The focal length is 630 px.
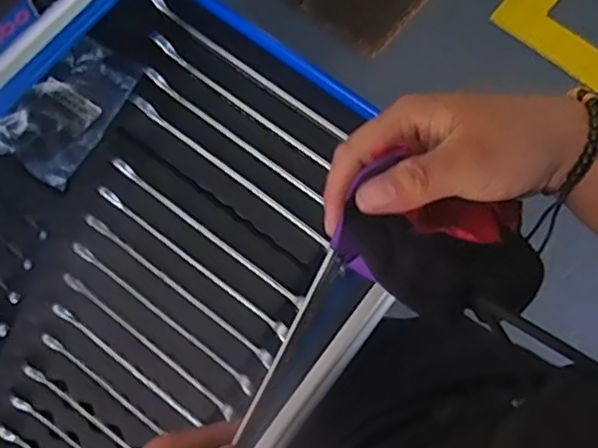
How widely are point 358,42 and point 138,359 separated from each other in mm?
1316

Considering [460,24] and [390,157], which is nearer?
[390,157]

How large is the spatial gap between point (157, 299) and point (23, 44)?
23.0 cm

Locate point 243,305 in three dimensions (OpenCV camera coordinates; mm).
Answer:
(-47, 70, 546)

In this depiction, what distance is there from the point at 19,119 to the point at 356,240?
383 mm

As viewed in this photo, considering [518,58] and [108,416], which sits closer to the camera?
[108,416]

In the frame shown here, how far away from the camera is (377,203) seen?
0.313 meters

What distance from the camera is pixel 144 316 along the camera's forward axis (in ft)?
1.778

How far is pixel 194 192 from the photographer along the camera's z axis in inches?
22.58

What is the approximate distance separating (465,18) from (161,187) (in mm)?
1192

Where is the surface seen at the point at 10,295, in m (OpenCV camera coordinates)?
(-0.249, 0.062, 0.545)

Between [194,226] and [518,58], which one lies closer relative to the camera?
[194,226]

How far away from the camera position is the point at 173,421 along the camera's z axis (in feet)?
1.699

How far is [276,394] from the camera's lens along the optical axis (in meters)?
0.501

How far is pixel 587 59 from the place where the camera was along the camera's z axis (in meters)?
1.525

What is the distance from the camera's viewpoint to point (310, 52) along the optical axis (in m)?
1.554

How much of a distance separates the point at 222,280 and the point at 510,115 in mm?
306

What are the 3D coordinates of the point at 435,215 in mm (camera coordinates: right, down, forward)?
(71, -4, 331)

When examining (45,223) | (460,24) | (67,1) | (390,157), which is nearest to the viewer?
(390,157)

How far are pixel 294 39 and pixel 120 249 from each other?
1.106m

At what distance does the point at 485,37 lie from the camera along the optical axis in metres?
1.552

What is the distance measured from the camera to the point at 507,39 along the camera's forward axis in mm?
1553

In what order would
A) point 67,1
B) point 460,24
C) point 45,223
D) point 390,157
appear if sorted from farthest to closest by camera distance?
point 460,24 > point 45,223 > point 67,1 > point 390,157
